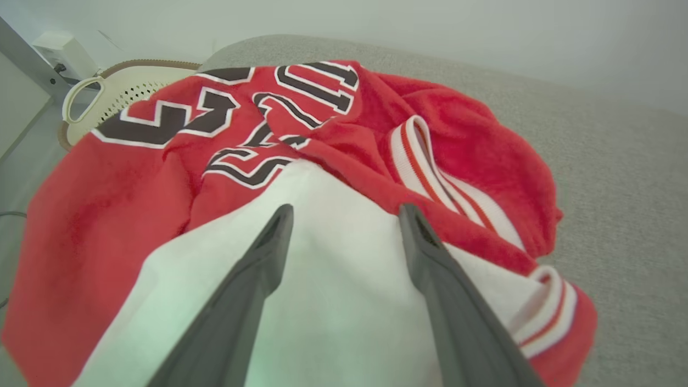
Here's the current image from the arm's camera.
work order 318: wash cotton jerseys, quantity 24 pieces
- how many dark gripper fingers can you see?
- there are two dark gripper fingers.
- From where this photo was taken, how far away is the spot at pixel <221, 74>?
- 163mm
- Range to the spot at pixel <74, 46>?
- 500mm
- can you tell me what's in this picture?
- a crumpled red and white piece of clothing with black lettering lies on a grey surface, with two gripper fingers in front and part of a pale basket behind it.
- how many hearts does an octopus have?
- three hearts
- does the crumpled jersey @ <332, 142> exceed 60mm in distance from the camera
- Yep
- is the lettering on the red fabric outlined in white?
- yes, it is
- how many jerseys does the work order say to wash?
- the work order says to wash 24 pieces.
